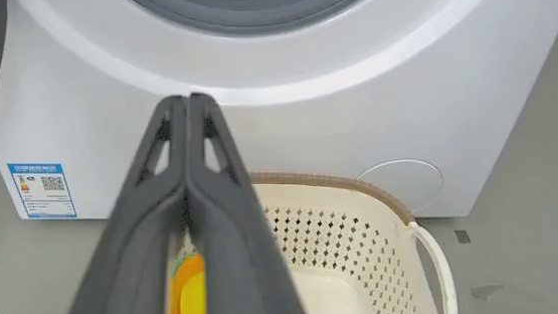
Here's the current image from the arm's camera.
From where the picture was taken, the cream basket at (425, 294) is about 20.1 in away.
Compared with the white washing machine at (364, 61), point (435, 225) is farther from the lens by 8.7 in.
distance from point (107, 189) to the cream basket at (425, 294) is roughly 14.8 in
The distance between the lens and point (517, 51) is 20.1 in.
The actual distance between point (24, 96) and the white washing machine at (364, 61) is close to 14.2 in.
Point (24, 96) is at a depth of 19.2 in.
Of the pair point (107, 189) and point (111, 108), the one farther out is point (107, 189).
